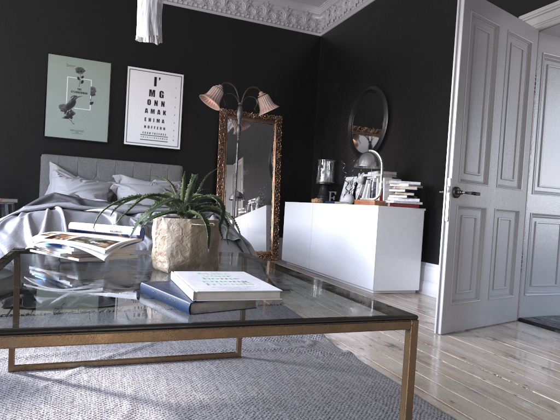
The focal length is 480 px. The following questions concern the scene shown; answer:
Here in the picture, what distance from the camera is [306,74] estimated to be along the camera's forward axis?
24.9 ft

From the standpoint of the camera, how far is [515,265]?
3.89m

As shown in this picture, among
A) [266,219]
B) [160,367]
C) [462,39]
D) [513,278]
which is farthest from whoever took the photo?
[266,219]

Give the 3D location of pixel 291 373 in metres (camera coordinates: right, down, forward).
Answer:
(0.06, 0.75, 2.38)

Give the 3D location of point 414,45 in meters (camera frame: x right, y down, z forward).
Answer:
(1.50, -1.94, 5.40)

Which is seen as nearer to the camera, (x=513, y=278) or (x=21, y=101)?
(x=513, y=278)

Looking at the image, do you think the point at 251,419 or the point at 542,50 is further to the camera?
the point at 542,50

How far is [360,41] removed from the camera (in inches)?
256

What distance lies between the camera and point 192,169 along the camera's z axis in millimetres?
6991

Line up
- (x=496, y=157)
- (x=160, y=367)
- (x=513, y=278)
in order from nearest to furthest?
(x=160, y=367)
(x=496, y=157)
(x=513, y=278)

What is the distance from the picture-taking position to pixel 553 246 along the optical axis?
419 cm

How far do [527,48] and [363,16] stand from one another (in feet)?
10.0

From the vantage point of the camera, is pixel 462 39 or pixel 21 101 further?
pixel 21 101

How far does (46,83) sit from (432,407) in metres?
6.05

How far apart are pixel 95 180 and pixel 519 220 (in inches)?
195

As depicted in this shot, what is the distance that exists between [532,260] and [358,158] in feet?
6.28

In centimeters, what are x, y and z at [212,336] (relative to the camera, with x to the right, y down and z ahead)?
(-14, 25, 104)

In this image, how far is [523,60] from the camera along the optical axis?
12.5ft

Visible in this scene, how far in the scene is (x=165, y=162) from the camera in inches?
270

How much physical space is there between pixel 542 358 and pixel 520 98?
2019 millimetres

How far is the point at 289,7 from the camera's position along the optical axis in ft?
24.0

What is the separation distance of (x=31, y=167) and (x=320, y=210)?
373 centimetres

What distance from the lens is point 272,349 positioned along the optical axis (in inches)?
107
